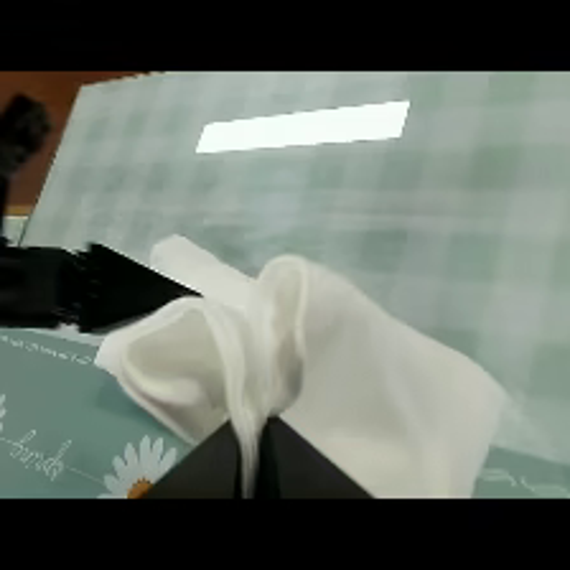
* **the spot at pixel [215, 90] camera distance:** 28 inches
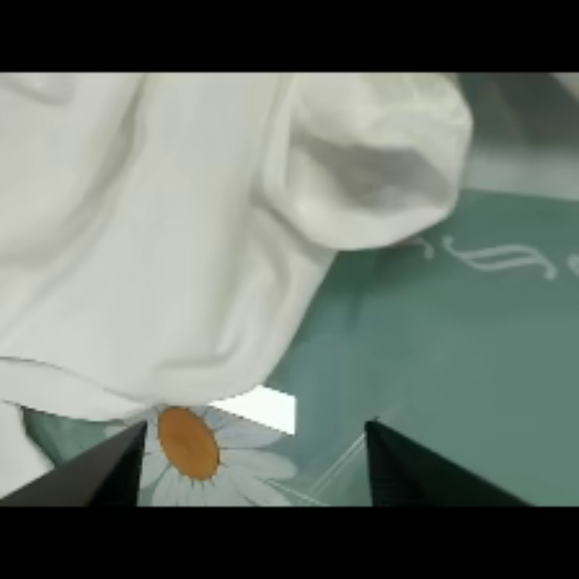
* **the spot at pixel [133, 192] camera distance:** 10 inches
